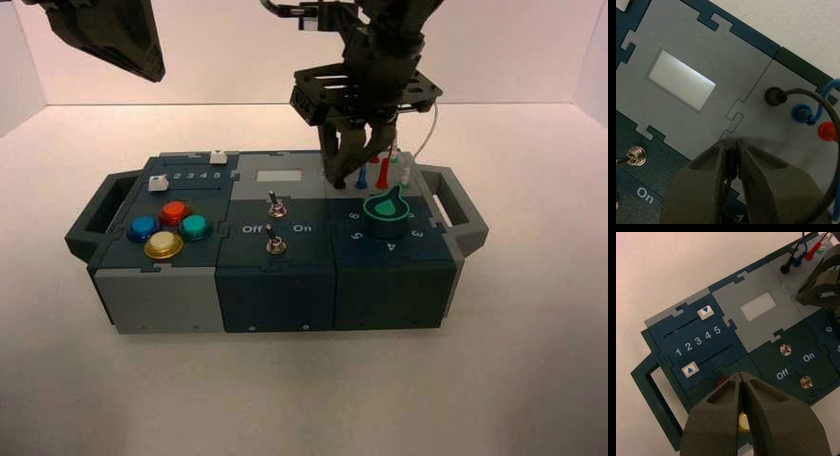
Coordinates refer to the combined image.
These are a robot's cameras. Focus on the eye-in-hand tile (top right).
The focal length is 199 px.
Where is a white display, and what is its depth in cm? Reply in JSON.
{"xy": [683, 81], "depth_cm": 15.2}
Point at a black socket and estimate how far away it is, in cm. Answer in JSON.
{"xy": [774, 96], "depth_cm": 13.9}
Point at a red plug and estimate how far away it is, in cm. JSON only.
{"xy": [828, 132], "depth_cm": 13.8}
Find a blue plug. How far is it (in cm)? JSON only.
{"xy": [801, 113], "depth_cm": 14.0}
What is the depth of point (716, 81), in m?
0.148
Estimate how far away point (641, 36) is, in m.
0.151
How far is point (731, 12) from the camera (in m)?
0.223
